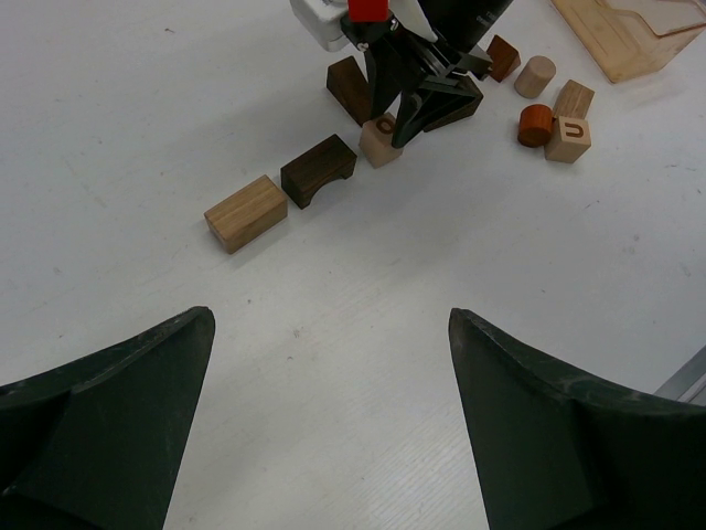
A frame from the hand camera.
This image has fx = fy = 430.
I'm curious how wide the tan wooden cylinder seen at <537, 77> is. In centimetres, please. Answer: 2.8 centimetres.
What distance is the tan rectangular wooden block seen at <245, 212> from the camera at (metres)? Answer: 0.336 metres.
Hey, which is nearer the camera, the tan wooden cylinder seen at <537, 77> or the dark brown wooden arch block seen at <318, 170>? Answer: The dark brown wooden arch block.
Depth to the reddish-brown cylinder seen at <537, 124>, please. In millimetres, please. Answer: 405 millimetres.
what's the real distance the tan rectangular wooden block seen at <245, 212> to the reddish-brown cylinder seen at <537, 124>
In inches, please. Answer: 11.1 inches.
